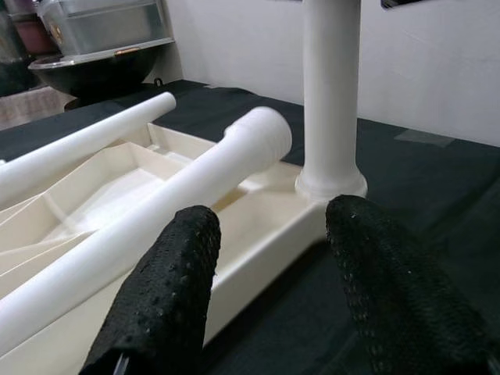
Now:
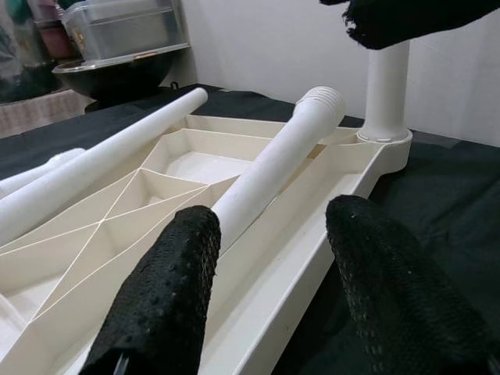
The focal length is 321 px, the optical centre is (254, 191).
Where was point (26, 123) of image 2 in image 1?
[3, 122]
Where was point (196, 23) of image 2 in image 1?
[180, 17]
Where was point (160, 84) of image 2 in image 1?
[143, 81]
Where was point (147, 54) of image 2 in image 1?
[129, 49]
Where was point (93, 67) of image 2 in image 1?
[72, 63]
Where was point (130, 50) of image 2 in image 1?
[111, 45]
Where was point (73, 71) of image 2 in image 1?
[51, 67]
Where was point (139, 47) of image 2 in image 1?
[120, 42]
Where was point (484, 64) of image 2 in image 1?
[479, 58]
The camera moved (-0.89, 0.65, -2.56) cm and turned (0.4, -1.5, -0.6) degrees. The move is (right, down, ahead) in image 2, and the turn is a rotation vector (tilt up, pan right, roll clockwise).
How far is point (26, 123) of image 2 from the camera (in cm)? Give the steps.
In image 1: (3, 122)
Lens distortion: small
Corrected for the turn = (3, 122) rotated by (-0.4, 1.5, 0.6) degrees = (17, 123)
Parallax in x = 17 - 26 = -9 px, too small to triangulate
Depth by eye ~ 92.8 cm
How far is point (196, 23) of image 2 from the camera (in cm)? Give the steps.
In image 1: (180, 17)
Lens distortion: small
Corrected for the turn = (180, 17) rotated by (-0.4, 1.5, 0.6) degrees = (191, 20)
Parallax in x = 191 - 196 = -5 px, too small to triangulate
Depth by eye ~ 85.2 cm
